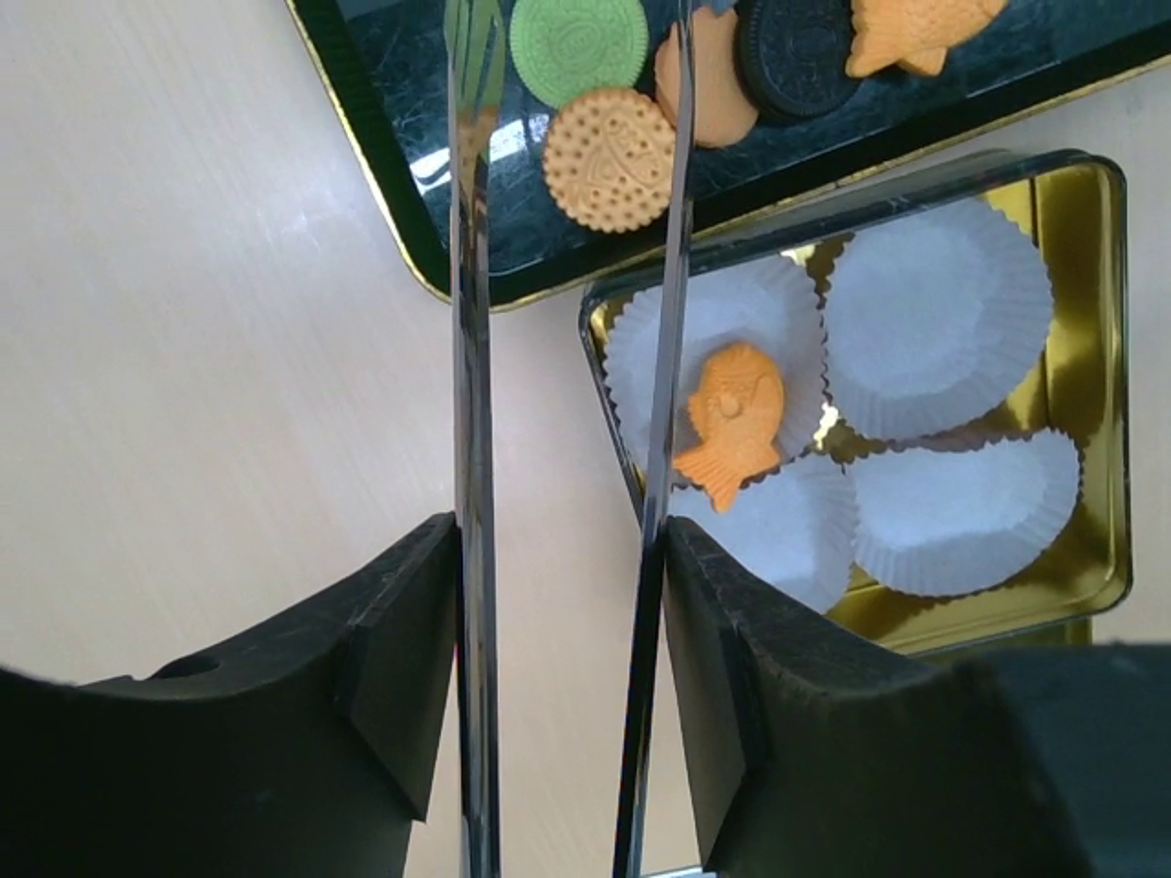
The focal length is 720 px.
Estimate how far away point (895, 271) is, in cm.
26.6
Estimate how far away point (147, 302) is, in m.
0.280
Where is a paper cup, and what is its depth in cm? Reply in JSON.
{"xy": [941, 293], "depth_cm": 26.9}
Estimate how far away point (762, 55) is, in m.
0.221
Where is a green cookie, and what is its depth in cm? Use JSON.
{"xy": [575, 46], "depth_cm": 22.9}
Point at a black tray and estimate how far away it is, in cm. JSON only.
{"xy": [379, 50], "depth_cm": 24.3}
